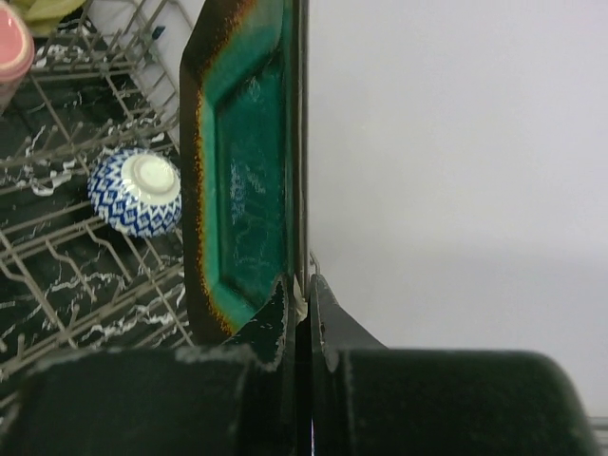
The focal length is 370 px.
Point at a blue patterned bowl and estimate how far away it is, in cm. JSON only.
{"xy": [134, 185], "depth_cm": 42.0}
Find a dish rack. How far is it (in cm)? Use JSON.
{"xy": [83, 285], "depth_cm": 43.4}
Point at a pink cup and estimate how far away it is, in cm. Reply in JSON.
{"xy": [20, 45], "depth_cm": 31.4}
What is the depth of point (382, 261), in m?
0.508
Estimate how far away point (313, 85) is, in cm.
42.4
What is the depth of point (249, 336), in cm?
8.4
